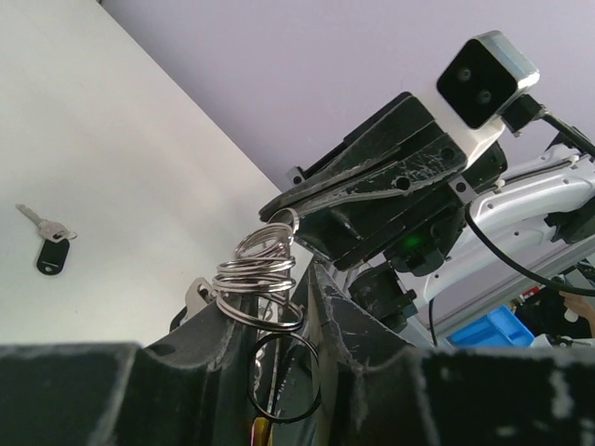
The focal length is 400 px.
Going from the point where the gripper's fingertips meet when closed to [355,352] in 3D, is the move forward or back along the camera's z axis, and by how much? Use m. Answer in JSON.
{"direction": "back", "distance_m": 0.116}

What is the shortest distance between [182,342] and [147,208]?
18.48 inches

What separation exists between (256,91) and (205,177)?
250 millimetres

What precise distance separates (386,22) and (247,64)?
26.9cm

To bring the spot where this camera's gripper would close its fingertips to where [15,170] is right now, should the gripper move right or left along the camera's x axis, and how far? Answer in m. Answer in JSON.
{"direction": "left", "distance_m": 0.285}

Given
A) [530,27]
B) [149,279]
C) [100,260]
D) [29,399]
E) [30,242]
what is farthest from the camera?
[530,27]

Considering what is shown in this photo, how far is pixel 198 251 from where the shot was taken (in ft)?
1.723

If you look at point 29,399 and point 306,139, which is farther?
point 306,139

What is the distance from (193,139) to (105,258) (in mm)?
337

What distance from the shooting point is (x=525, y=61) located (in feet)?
0.757

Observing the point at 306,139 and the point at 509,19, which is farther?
the point at 306,139

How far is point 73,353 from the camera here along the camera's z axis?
33 mm

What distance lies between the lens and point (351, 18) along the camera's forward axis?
71.6cm

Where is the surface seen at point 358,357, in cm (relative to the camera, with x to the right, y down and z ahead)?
(0.5, 1.1, 3.3)

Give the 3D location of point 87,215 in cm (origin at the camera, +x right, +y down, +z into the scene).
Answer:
(-23.1, -0.9, 43.4)

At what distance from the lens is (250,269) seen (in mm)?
115

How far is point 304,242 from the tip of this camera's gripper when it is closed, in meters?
0.073

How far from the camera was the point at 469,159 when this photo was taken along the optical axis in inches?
9.48

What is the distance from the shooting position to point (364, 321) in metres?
0.085

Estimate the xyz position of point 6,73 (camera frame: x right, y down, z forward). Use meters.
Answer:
(-0.355, -0.181, 0.477)

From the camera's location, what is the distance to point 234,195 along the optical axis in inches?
26.69

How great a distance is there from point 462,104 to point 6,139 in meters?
0.447

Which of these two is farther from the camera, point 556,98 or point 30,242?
point 556,98

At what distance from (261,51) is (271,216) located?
670 mm

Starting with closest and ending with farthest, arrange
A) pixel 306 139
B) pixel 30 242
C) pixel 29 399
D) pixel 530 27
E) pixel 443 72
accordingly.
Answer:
pixel 29 399, pixel 443 72, pixel 30 242, pixel 530 27, pixel 306 139

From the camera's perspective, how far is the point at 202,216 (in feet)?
1.889

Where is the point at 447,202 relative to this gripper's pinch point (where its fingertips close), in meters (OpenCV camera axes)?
(0.098, -0.031, 0.100)
